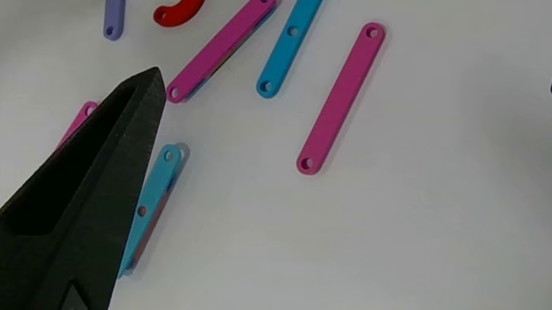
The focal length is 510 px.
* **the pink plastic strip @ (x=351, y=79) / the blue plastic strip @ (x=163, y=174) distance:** 7 inches.
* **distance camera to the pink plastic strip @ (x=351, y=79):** 15 inches.
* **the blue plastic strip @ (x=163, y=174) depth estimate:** 17 inches.
